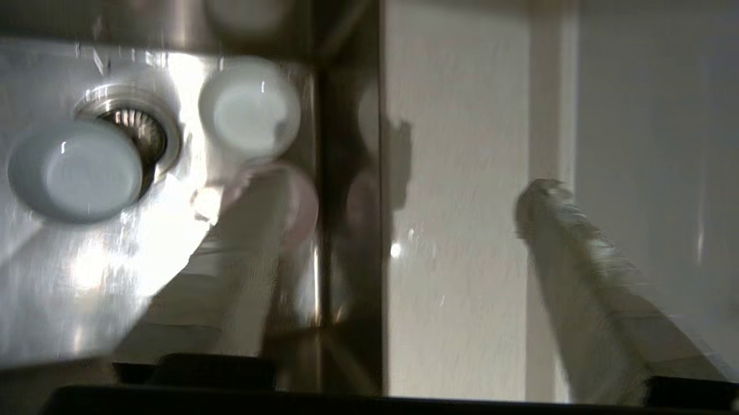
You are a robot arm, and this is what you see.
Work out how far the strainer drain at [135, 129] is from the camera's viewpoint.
461 mm
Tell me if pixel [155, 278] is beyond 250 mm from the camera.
yes
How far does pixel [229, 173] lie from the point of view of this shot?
503 mm
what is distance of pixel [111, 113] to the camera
452 mm
